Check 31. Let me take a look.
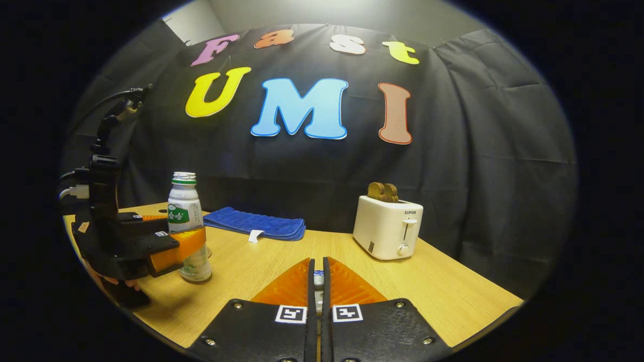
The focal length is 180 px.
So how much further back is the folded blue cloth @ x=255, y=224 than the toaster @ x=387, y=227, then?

~13.8cm

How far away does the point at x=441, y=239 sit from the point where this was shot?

~52.8cm

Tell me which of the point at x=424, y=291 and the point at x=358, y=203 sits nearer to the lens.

The point at x=424, y=291

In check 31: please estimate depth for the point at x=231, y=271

~25.1cm

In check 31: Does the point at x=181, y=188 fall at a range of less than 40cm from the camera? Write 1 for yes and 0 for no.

1

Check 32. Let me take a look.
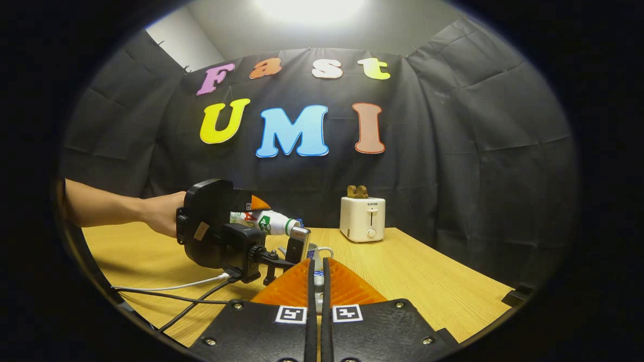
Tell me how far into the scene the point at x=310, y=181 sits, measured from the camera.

~79.5cm

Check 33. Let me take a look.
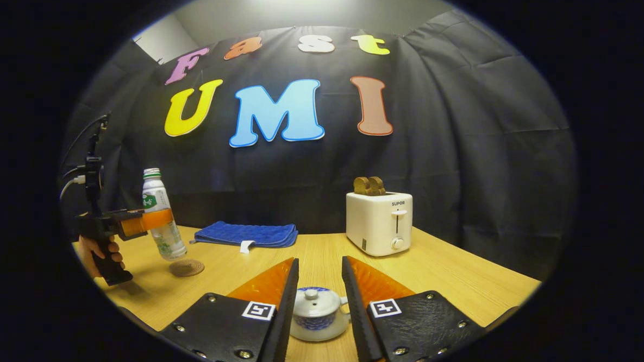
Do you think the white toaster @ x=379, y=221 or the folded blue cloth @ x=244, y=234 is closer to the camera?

The white toaster

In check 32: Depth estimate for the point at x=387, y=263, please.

~33.9cm

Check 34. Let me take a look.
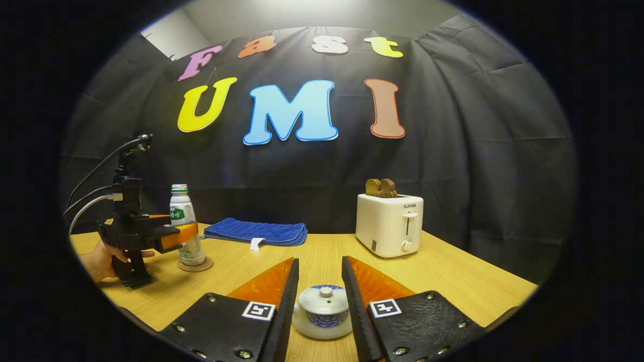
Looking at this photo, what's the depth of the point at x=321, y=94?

~61.0cm

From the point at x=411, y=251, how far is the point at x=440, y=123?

~59.1cm

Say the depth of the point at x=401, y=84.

~61.7cm

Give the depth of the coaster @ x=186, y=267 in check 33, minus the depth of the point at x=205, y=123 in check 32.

-53.6cm

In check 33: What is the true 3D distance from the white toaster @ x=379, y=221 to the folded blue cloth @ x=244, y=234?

~41.4cm

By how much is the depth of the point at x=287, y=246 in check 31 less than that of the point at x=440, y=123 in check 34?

13.6cm

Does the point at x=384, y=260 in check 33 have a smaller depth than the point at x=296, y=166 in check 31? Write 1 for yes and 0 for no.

1

